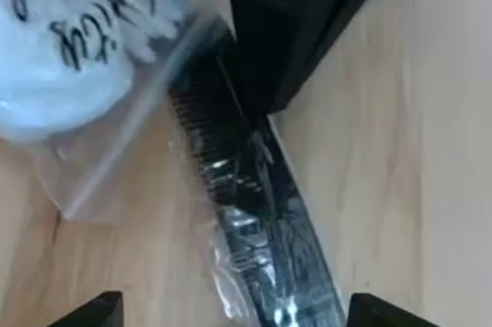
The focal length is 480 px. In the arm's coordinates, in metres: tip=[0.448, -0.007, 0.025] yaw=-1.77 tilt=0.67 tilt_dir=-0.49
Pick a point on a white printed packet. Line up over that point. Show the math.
White printed packet: pixel (58, 36)
Spot straight below the gripper: (199, 324)
Error right in the image ≈ -0.045 m
Error up in the image ≈ 0.072 m
Image right, in the arm's axes = (cos(yaw), sin(yaw)) = (cos(-1.77), sin(-1.77)) = (-0.198, -0.980)
Image up, in the arm's axes = (-sin(yaw), cos(yaw)) = (0.980, -0.198)
Move = error right × image right + error up × image up = -0.045 × (-0.198, -0.980) + 0.072 × (0.980, -0.198) = (0.079, 0.030) m
New position = tip + move = (0.448, -0.007) + (0.079, 0.030) = (0.527, 0.023) m
Distance to move = √(0.079² + 0.030²) = 0.085 m
Already lined up (within 0.02 m)? 0.085 ≥ 0.02, so no
